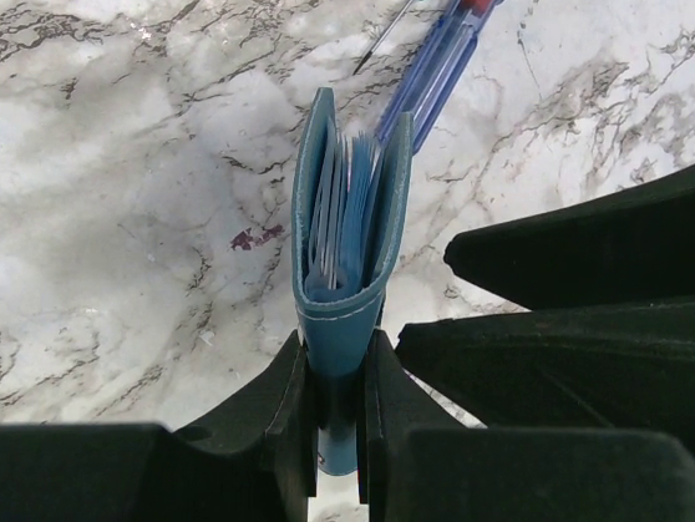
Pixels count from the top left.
<question>How far from the camera would you say the surface at x=298, y=369 is?</question>
<answer>Approx. 4.2 in</answer>
<question>How far does the surface at x=313, y=160 lie from the point of view of this shot?</question>
<answer>Approx. 4.8 in</answer>
<question>The surface at x=544, y=56 from the surface at x=47, y=34, distance?</question>
<answer>Approx. 10.0 in</answer>
<question>Any idea how far the surface at x=313, y=160 is from the surface at x=468, y=322?</question>
<answer>Approx. 2.2 in</answer>
<question>Who's closer to the camera, the surface at x=254, y=320 or the surface at x=47, y=34?</question>
<answer>The surface at x=47, y=34</answer>
